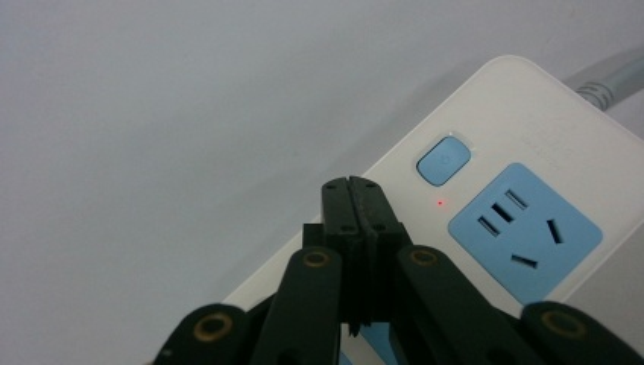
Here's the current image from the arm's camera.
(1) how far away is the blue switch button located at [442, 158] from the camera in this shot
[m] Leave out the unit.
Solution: 0.115
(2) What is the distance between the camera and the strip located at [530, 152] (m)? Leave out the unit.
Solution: 0.112
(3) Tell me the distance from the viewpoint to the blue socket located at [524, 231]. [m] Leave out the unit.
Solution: 0.106
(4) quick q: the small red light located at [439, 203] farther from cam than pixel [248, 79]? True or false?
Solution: False
